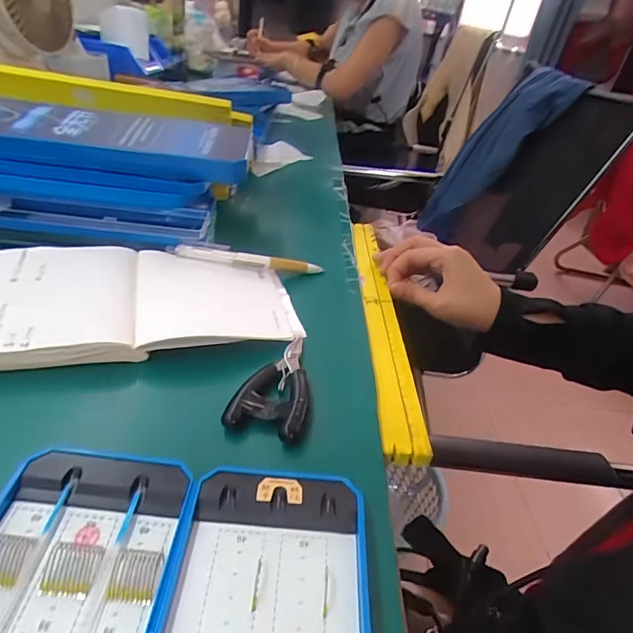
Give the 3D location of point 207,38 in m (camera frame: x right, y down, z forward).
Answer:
(-0.414, -1.055, 1.718)

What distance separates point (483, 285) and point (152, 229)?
0.302 meters

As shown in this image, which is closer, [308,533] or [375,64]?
[308,533]

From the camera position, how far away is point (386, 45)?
4.628 ft

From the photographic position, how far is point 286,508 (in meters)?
0.234

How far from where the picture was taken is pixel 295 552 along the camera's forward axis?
0.221m

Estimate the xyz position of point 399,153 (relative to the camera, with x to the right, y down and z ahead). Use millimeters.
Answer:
(322, -629, 1749)

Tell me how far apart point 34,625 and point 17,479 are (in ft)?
0.237

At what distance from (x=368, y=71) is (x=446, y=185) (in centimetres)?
64.8

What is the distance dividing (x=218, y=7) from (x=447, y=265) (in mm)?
2342

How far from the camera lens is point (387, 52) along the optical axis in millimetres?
1433

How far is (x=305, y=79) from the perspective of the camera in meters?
1.515

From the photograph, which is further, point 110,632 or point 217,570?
point 217,570

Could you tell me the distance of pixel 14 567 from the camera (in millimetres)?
199

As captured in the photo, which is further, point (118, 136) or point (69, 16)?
point (69, 16)

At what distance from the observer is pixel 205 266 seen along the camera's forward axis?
1.398ft

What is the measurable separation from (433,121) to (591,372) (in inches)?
63.46

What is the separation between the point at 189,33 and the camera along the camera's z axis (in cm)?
155.4

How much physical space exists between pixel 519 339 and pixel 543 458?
0.471 feet

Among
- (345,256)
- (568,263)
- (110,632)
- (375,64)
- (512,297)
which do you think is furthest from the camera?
(568,263)

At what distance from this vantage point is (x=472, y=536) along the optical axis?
660 millimetres

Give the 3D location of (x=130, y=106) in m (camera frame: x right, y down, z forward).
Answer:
(-0.228, -0.258, 0.556)

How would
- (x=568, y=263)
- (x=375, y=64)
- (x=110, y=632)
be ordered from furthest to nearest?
(x=568, y=263), (x=375, y=64), (x=110, y=632)
